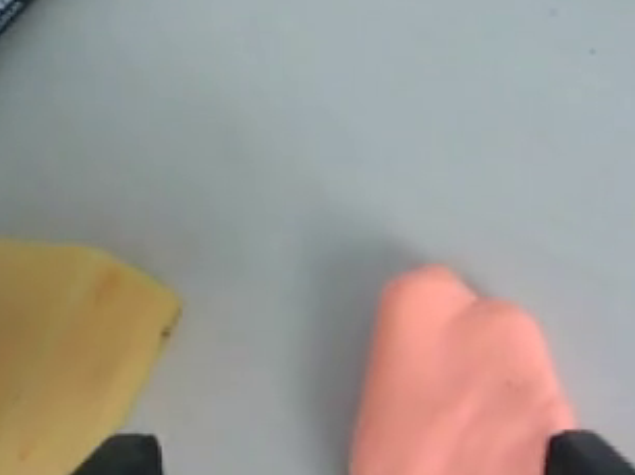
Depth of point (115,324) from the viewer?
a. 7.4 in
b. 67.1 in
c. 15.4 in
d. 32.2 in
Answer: a. 7.4 in
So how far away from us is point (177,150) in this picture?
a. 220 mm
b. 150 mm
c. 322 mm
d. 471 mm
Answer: a. 220 mm
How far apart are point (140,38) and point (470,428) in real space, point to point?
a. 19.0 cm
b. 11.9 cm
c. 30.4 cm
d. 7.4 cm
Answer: b. 11.9 cm
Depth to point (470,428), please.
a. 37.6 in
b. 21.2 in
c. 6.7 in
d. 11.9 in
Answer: c. 6.7 in
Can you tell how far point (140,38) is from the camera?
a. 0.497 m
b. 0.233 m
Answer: b. 0.233 m
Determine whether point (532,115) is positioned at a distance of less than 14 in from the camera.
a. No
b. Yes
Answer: b. Yes
